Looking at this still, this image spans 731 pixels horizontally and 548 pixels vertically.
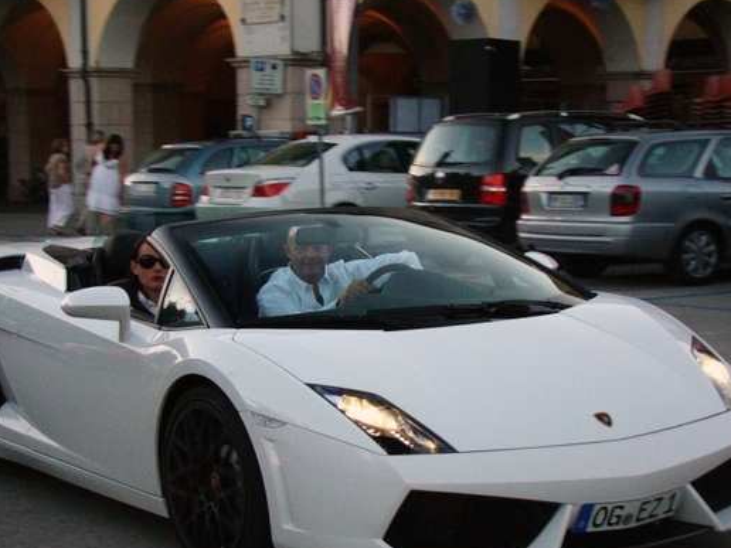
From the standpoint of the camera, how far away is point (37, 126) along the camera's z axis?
112 ft

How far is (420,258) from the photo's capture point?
4877 millimetres

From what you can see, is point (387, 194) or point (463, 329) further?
point (387, 194)

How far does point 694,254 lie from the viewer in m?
12.9

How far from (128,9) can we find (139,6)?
0.80ft

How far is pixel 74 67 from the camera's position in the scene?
27225mm

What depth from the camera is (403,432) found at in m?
3.60

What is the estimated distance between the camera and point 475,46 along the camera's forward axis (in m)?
21.1

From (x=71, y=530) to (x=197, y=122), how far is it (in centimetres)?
3046

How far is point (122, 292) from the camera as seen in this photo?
14.6ft

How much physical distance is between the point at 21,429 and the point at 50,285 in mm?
600

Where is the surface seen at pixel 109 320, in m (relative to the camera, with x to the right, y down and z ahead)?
(-0.90, 0.17, 4.58)

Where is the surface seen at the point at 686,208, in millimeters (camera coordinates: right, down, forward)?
(3171, -644, 12820)

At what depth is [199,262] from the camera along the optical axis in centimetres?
457

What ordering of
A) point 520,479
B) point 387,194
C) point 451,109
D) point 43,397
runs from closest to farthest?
point 520,479 < point 43,397 < point 387,194 < point 451,109

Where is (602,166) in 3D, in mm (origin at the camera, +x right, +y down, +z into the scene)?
(2377, -1079, 12982)

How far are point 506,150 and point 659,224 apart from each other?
7.56ft

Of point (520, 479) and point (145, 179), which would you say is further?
point (145, 179)

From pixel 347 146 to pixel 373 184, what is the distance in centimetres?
58

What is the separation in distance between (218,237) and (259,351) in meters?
0.90

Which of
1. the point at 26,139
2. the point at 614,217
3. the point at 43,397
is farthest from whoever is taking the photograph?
the point at 26,139

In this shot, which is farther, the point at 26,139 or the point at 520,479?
the point at 26,139

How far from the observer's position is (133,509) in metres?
4.96
